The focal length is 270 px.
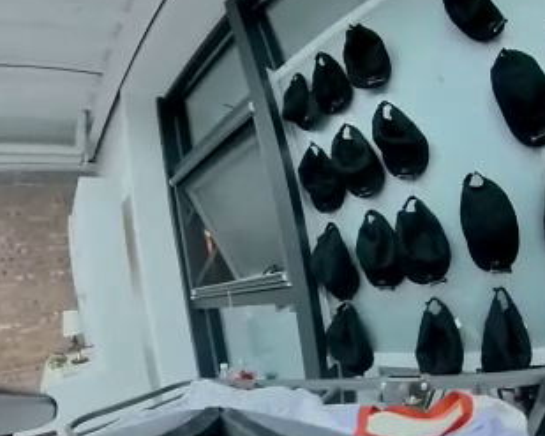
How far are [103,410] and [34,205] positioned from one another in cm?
229.2

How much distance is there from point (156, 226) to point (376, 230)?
4.233 ft

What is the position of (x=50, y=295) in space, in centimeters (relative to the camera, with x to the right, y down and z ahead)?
(-192.8, 60.4, 174.5)

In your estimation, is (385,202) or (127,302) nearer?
(385,202)

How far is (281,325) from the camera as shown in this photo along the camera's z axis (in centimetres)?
134.6

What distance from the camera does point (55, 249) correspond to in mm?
1908

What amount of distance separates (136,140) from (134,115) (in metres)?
0.21

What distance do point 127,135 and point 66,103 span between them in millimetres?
948

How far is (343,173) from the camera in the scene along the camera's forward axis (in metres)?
0.89

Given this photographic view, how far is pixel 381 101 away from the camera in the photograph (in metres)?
0.90

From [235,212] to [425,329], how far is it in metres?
1.15

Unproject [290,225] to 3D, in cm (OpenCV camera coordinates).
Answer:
(6.6, 2.5, 101.0)

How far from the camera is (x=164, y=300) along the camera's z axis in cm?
146.2

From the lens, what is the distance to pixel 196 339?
4.918ft

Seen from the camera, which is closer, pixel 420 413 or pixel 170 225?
pixel 420 413

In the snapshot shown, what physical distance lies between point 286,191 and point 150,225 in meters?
0.98

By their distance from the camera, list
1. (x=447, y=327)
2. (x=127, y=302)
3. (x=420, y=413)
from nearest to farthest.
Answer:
(x=420, y=413)
(x=447, y=327)
(x=127, y=302)

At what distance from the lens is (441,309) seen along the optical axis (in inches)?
28.04

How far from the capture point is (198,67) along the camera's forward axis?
1.69 m

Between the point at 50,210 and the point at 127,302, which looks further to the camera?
the point at 50,210

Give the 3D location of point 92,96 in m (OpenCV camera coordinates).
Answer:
(-1.473, -1.130, 1.947)

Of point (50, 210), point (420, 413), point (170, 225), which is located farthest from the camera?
point (50, 210)

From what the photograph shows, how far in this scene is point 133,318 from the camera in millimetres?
1299
